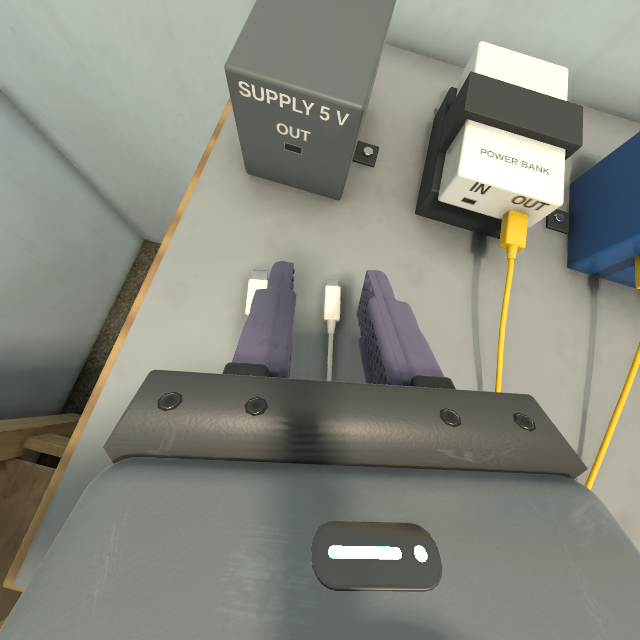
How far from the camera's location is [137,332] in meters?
0.215

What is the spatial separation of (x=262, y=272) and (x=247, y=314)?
0.037 m

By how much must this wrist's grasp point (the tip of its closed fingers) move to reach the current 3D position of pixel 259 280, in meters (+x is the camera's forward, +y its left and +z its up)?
(0.073, 0.052, 0.015)

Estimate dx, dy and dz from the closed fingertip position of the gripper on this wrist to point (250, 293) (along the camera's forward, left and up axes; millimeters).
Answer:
(69, 58, 4)

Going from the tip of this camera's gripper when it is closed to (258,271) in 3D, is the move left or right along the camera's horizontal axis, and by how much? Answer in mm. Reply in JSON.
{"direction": "left", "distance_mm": 54}

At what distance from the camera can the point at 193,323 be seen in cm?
22.1

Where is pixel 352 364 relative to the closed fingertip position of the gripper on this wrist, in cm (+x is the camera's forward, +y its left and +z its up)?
(7.3, -2.2, -5.2)

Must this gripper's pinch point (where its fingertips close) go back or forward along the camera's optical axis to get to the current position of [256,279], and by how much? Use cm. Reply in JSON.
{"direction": "forward", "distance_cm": 7.3}

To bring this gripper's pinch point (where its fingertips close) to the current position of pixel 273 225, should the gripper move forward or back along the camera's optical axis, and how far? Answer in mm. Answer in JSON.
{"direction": "forward", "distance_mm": 96}

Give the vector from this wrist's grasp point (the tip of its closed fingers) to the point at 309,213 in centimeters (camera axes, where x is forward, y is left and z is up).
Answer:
(10.2, 1.3, 7.9)

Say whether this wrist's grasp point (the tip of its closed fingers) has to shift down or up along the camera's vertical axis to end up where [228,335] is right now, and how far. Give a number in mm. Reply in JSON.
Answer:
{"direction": "down", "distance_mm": 29}

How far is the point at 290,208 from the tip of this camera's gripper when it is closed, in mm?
135

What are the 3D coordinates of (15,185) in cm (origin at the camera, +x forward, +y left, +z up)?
(60.9, 65.3, 28.8)

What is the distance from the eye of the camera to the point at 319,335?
228 mm

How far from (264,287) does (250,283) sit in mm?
11

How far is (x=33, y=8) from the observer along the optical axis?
38.5cm

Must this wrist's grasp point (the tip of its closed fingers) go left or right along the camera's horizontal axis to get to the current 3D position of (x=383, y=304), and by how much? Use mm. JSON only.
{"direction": "right", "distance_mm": 23}

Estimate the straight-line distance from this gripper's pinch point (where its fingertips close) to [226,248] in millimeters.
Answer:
127

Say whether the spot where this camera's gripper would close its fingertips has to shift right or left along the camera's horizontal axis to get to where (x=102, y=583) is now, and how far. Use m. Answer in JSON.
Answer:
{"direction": "left", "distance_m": 0.031}
